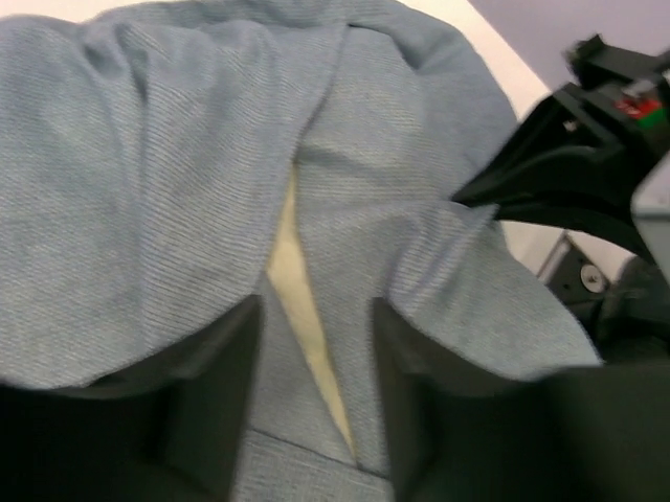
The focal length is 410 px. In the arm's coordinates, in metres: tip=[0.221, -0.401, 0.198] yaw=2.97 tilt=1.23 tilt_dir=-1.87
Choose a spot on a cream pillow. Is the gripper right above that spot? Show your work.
Cream pillow: at (298, 282)
Where the gripper would land: (270, 324)
Gap right in the picture ≈ 0.016 m
Gap up in the picture ≈ 0.025 m
Picture right, in the arm's axes = (cos(yaw), sin(yaw)) = (cos(2.97), sin(2.97)) = (-0.985, 0.171)
Picture up, in the arm's axes = (-sin(yaw), cos(yaw)) = (-0.171, -0.985)
Move = gap right * picture right + gap up * picture up = 0.016 * (-0.985, 0.171) + 0.025 * (-0.171, -0.985) = (-0.020, -0.022) m
Goal = tip + move = (0.221, -0.401) + (-0.020, -0.022) = (0.201, -0.423) m
Length of the move = sqrt((-0.020)^2 + (-0.022)^2) = 0.030 m
Lined up (within 0.02 m)? 0.030 >= 0.02, so no
